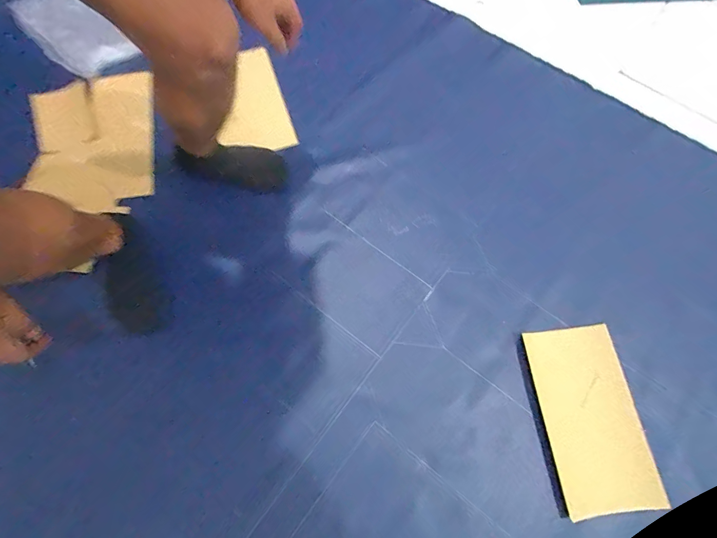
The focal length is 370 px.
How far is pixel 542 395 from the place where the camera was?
2.154 feet

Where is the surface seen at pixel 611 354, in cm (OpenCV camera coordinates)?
(45.3, 15.4, 67.5)

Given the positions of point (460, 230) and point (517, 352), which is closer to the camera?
point (517, 352)

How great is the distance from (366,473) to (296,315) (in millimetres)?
310

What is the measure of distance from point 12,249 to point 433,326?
2.034 feet

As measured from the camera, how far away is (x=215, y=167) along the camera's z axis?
81.9cm

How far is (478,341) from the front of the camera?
0.697 meters

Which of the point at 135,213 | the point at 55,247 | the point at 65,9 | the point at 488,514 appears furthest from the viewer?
the point at 65,9

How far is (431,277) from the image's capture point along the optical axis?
737 mm

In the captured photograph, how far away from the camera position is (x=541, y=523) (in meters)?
0.591

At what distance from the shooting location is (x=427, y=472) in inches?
24.66

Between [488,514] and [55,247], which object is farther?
[488,514]

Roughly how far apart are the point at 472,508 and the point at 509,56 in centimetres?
98.1

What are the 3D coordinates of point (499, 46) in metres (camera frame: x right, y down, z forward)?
(0.351, -0.556, 0.924)

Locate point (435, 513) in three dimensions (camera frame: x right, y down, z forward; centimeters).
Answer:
(12.7, 40.2, 61.3)

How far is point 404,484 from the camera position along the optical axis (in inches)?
24.65

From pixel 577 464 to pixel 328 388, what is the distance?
1.405ft

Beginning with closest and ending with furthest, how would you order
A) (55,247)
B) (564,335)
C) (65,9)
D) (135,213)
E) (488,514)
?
(55,247) → (488,514) → (564,335) → (135,213) → (65,9)

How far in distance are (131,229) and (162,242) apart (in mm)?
64

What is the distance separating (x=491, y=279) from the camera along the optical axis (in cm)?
72.7

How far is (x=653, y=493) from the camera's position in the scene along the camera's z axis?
590 millimetres

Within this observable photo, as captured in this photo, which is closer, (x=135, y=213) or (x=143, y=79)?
(x=135, y=213)

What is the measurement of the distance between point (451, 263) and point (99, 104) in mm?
919
